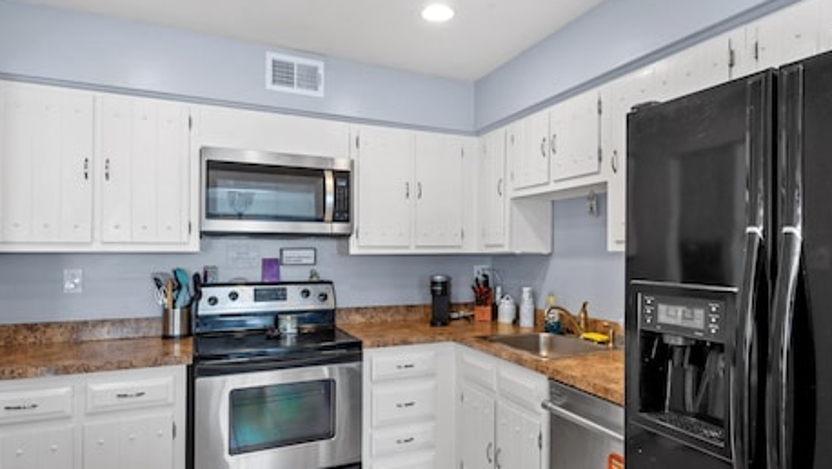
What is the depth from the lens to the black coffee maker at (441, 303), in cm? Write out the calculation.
Opposite edges: (439, 275), (440, 326)
True size across the line of sight ≈ 34.5 cm
Size in the image = √((440 − 439)² + (326 − 275)²) = 51 px
Focal length ≈ 500 px
Depth = focal length × true size / size in the image = 500 × 34.5 / 51 = 338.2 cm
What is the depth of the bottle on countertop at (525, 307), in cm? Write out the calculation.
Opposite edges: (526, 286), (526, 328)
True size across the line of sight ≈ 27.8 cm
Size in the image = 328 − 286 = 42 px
Depth = focal length × true size / size in the image = 500 × 27.8 / 42 = 331.0 cm
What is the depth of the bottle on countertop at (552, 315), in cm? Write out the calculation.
Opposite edges: (552, 293), (552, 333)
True size across the line of sight ≈ 24.0 cm
Size in the image = 333 − 293 = 40 px
Depth = focal length × true size / size in the image = 500 × 24.0 / 40 = 300.0 cm
